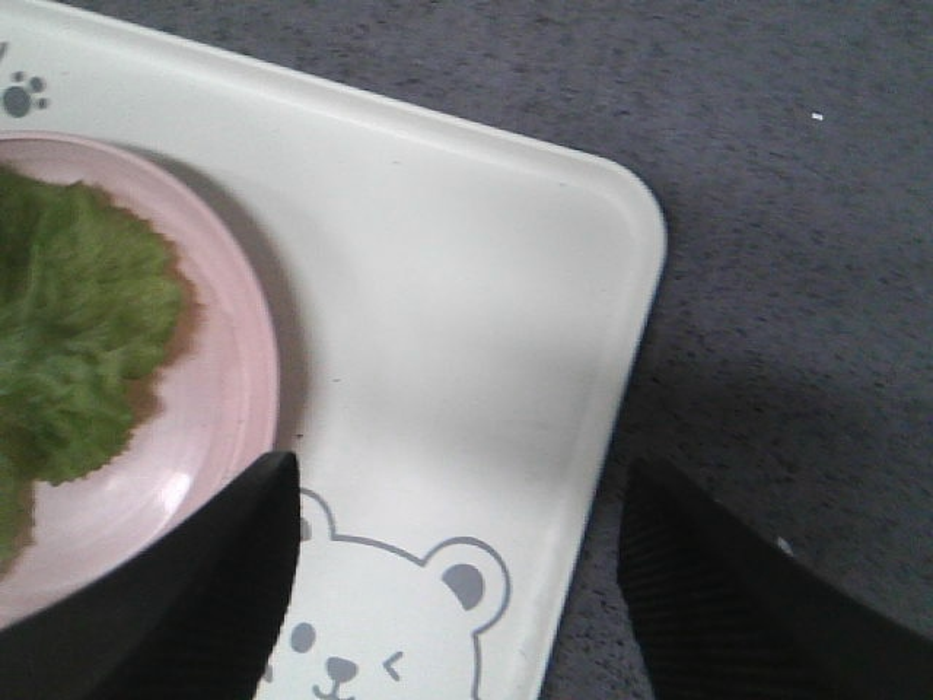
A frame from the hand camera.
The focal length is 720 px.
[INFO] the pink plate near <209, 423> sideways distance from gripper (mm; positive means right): -98
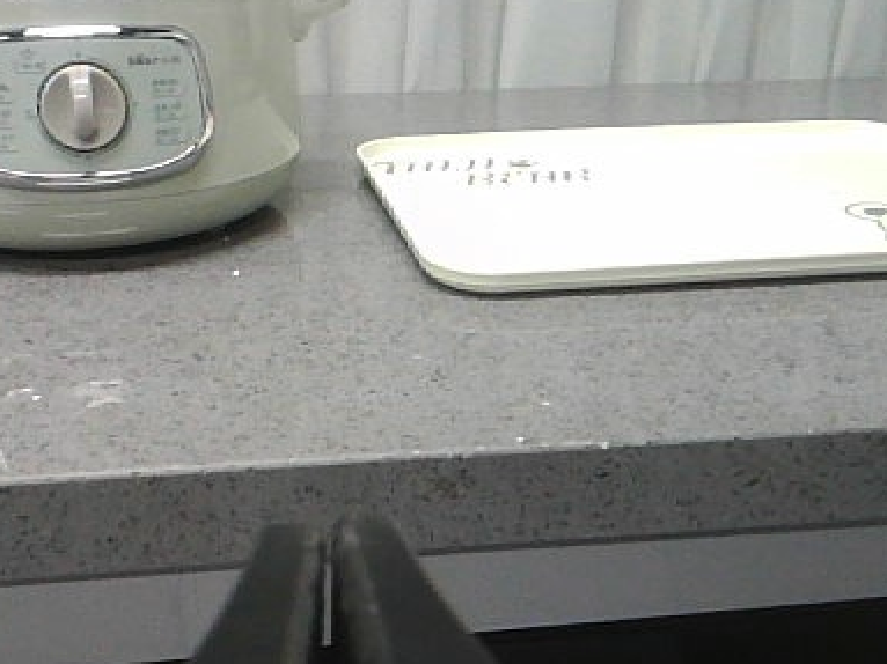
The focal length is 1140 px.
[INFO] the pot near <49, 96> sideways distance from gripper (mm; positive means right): -115
